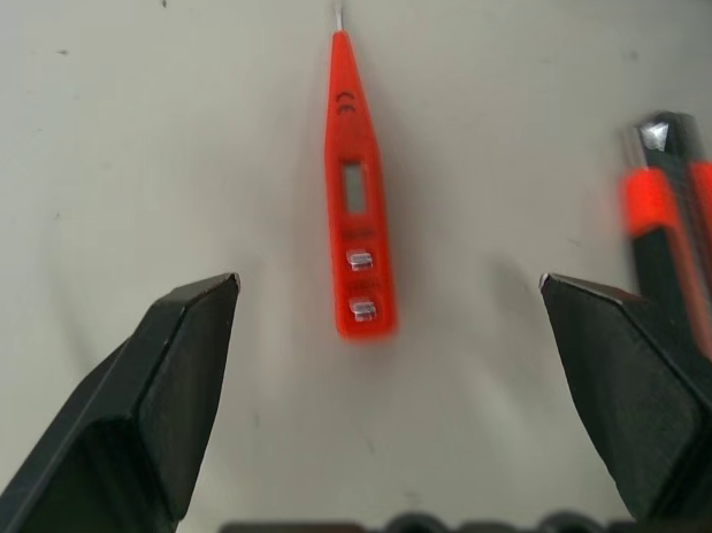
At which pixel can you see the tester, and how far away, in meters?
(352, 208), 0.142 meters

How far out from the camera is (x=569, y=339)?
92 millimetres

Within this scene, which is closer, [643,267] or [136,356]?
[136,356]

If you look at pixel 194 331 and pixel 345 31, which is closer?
pixel 194 331

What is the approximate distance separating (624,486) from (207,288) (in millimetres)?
81

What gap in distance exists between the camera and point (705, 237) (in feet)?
0.452

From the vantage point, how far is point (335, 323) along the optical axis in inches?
5.64

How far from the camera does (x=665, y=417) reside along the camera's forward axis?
0.065 meters

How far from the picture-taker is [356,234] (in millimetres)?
139

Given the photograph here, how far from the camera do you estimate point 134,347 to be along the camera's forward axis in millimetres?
67

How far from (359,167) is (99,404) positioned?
0.105 m

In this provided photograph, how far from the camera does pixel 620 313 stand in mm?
75

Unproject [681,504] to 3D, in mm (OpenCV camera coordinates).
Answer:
(46, 34, 63)

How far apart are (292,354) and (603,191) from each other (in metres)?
0.118

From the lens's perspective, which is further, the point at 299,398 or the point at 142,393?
the point at 299,398

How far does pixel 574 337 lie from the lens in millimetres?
90

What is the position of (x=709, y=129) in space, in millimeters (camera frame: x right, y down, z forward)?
(124, -48, 158)
